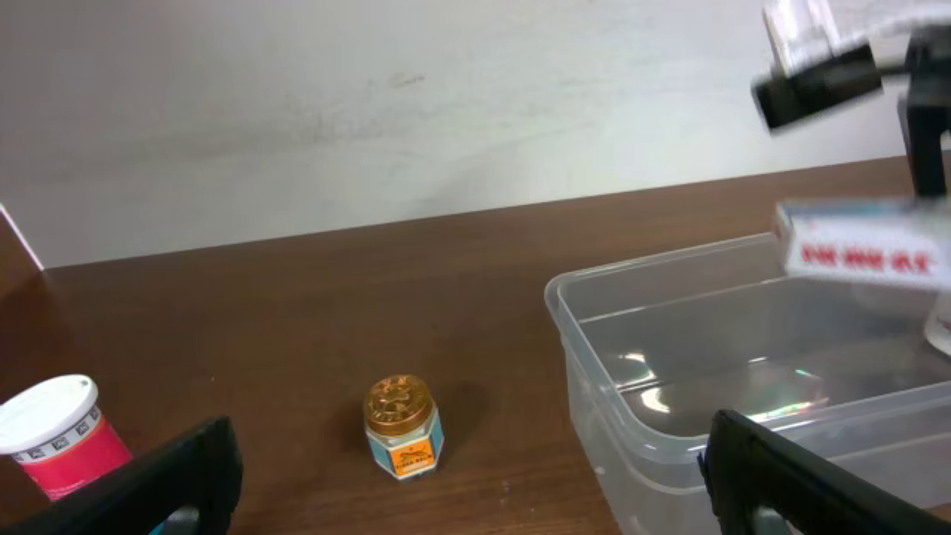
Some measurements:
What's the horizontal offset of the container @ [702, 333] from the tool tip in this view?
0.149 m right, approximately.
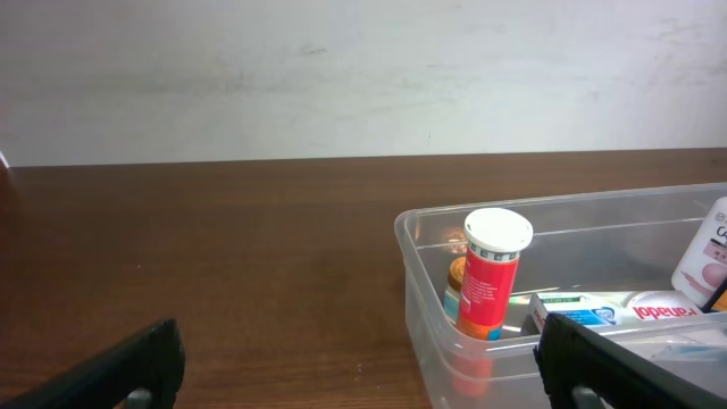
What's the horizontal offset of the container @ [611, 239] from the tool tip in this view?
0.219 m right, approximately.
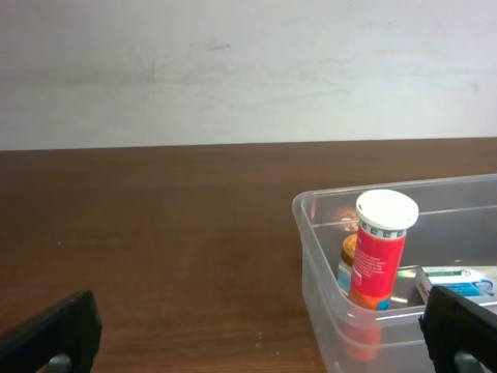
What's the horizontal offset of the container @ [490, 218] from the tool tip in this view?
0.219 m right, approximately.
